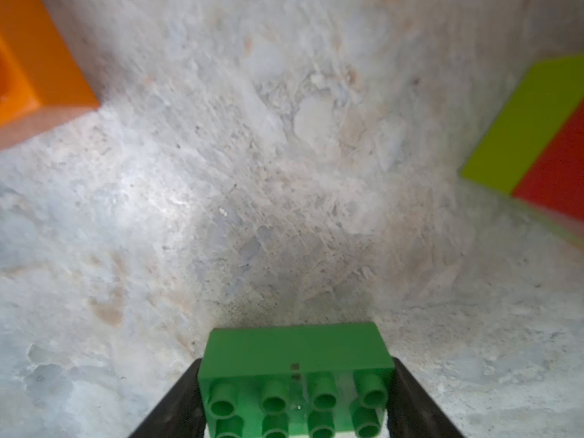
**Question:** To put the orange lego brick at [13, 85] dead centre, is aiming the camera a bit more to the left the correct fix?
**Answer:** yes

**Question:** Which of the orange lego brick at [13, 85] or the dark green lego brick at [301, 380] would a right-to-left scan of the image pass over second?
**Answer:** the orange lego brick

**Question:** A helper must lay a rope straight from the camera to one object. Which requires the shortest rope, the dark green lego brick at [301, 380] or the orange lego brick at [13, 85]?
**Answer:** the orange lego brick

